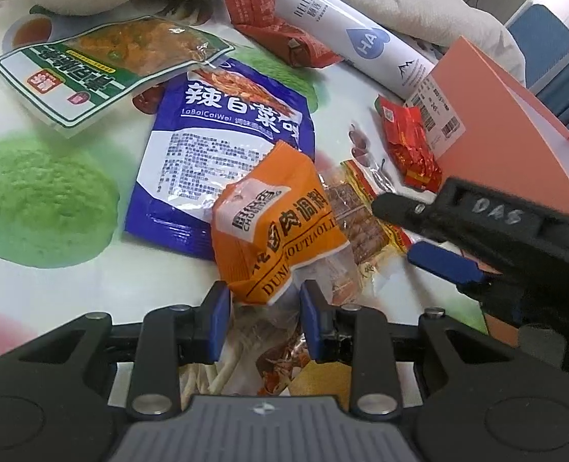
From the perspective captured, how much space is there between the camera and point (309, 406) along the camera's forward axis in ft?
0.21

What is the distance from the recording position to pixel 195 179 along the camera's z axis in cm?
19.6

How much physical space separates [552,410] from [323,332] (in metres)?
0.07

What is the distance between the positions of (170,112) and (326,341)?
16.8cm

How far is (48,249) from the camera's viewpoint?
0.14 m

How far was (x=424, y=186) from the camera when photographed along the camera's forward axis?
33.1 centimetres

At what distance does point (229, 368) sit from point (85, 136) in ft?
0.47

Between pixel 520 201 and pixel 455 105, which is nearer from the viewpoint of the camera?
pixel 520 201

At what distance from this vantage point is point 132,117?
208 mm

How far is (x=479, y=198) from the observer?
5.91 inches

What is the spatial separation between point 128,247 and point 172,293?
30mm

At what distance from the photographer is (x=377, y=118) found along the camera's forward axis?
1.203 feet

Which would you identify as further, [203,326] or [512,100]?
[512,100]

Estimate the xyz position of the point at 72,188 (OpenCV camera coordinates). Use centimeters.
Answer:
(-10.3, -1.9, 16.5)

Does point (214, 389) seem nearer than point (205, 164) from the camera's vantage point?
Yes

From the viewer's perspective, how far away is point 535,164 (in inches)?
9.97

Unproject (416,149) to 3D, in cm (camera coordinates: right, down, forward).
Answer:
(12.4, -7.4, 33.5)
